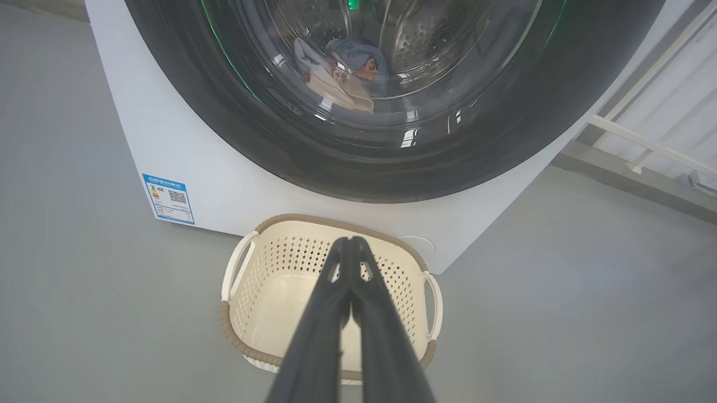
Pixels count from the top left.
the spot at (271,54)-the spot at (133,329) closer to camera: the spot at (271,54)
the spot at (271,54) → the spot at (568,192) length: 47.9 in
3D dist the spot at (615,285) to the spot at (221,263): 39.9 in
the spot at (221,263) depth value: 19.2 in
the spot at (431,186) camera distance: 13.7 in
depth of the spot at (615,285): 29.0 in
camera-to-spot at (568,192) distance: 41.9 in
